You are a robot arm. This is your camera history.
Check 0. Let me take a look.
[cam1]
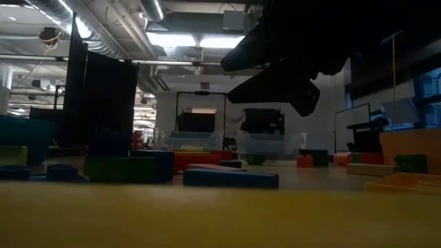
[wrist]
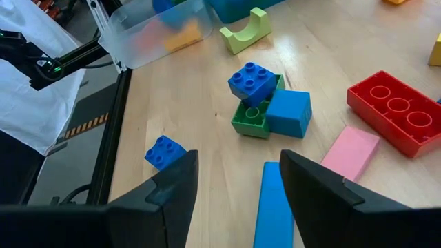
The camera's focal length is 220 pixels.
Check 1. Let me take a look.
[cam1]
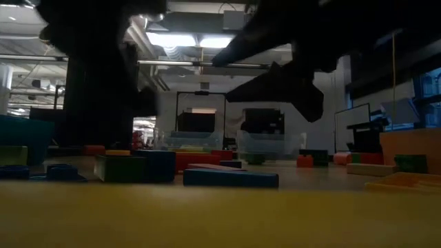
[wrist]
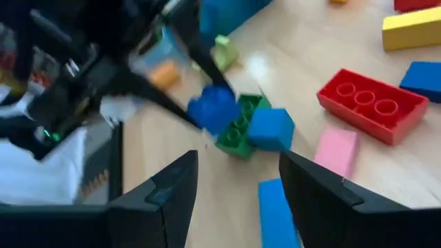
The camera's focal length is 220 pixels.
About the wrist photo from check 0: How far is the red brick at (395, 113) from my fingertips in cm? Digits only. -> 12.6
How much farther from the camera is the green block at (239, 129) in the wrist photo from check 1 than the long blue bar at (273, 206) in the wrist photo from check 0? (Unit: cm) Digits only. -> 5.7
